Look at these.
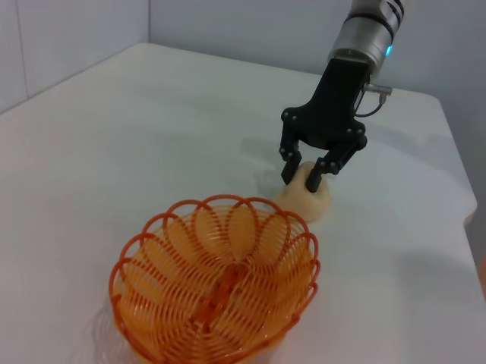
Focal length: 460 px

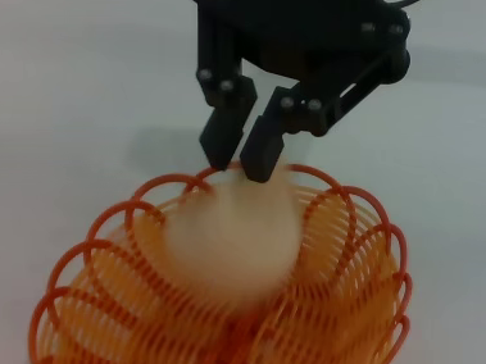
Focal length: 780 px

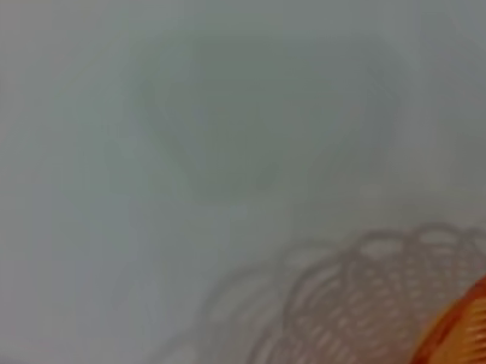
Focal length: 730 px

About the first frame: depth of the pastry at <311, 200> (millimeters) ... 463
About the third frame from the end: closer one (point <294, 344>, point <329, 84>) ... point <294, 344>
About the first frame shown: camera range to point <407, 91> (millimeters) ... 857
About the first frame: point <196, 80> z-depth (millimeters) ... 775
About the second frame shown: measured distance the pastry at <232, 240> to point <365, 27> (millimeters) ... 98
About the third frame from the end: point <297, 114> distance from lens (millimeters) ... 461
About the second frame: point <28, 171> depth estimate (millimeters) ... 444
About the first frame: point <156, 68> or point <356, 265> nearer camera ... point <356, 265>
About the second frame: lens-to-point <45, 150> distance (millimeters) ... 460
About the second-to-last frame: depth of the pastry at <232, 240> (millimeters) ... 313
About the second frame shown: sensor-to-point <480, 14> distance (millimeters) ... 675
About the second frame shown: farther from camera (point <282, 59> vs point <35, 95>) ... point <35, 95>
